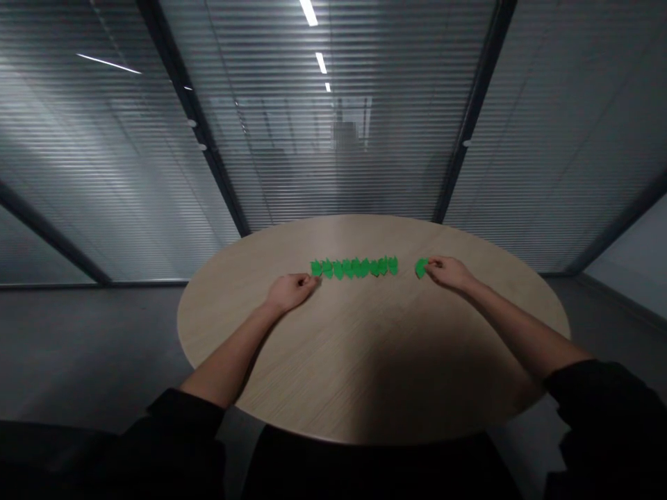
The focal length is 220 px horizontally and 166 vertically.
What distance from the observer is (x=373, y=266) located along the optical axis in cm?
54.6

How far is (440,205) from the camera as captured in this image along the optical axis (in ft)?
3.73

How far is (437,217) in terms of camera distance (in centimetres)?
118.2

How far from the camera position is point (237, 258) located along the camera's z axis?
62.6 centimetres

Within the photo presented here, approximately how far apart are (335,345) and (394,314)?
0.444 feet

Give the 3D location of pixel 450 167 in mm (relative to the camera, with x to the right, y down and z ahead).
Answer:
(552, -518, 989)

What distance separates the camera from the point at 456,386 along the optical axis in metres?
0.29

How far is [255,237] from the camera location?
741 mm

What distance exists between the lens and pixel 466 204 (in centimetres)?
112.8

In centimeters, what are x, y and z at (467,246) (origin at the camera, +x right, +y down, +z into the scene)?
(41.9, -1.6, 65.3)

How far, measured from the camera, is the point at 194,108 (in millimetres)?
864

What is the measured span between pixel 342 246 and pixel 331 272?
0.16 meters

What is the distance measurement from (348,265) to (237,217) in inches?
36.07

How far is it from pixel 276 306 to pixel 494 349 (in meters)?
0.37

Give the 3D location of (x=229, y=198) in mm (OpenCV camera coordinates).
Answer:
(-524, -345, 1133)

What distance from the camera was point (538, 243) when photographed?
4.223 ft

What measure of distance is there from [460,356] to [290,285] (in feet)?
1.07
